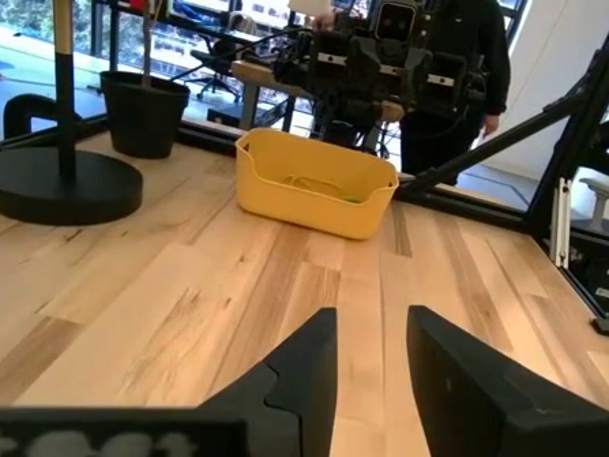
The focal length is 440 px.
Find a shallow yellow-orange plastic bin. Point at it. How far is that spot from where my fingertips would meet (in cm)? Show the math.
Where the fingertips would meet: pixel (377, 327), depth: about 11.0 cm
Shallow yellow-orange plastic bin: pixel (308, 165), depth: about 65.1 cm
Forward = object depth - fingertip depth = 65.1 - 11.0 = 54.1 cm
Right of the fingertips: about -5.2 cm
Down from the fingertips: about -14.3 cm
Straight-line distance = sqrt(forward^2 + right^2 + down^2) = sqrt(54.1^2 + (-5.2)^2 + (-14.3)^2) = 56.2 cm
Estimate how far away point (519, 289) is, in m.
0.56
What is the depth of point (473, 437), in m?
0.07
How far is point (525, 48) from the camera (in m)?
3.88
